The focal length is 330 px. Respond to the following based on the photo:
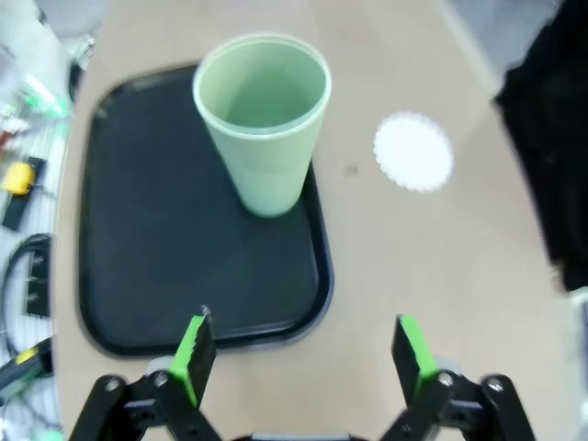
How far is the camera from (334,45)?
413 mm

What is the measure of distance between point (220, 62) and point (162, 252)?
0.198 metres

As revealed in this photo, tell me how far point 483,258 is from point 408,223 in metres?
0.099

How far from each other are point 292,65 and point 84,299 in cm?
29.7

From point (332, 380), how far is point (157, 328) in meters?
0.175

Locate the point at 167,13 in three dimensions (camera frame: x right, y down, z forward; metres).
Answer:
(-0.209, -0.359, 0.433)

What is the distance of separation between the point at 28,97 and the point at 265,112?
23.02 inches

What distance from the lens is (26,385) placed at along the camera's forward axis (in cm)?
36.2

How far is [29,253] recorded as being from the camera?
1.490ft

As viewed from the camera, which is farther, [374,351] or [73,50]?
[73,50]

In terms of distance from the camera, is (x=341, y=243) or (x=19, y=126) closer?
(x=341, y=243)

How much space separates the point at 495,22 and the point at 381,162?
2316mm

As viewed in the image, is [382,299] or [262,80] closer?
[262,80]

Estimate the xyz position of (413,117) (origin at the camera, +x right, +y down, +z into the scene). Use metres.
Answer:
(0.148, -0.145, 0.383)

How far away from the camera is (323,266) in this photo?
1.039ft

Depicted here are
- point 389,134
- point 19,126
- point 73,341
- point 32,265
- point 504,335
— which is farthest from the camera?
point 19,126

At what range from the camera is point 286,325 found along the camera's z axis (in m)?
0.303

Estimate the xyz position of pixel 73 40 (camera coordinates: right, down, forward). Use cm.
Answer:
(-54.6, -47.4, 59.1)

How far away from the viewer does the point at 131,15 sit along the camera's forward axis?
0.435 m

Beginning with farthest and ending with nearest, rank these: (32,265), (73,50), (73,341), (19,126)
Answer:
(73,50) → (19,126) → (32,265) → (73,341)

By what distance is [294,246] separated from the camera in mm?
327

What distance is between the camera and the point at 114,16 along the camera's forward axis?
1.434 feet

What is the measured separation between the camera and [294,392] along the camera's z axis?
288 mm
